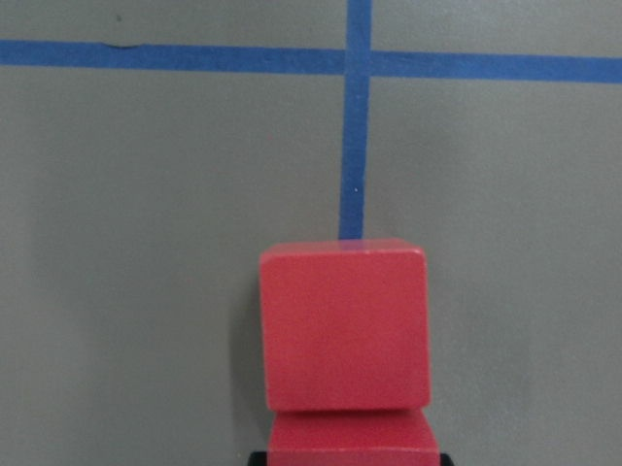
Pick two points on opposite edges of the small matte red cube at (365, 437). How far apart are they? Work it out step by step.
True size ≈ 4.7 cm
Opposite edges: (271, 437), (433, 437)
Apparent size = 433 - 271 = 162 px
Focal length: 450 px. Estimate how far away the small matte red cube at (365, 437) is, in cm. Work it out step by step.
Depth = focal length × true size / apparent size = 450 × 4.7 / 162 = 13.1 cm
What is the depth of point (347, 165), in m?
0.184
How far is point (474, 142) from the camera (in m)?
0.181
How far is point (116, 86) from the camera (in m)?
0.185
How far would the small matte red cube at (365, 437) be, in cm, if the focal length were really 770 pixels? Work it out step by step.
Depth = focal length × true size / apparent size = 770 × 4.7 / 162 = 22.3 cm
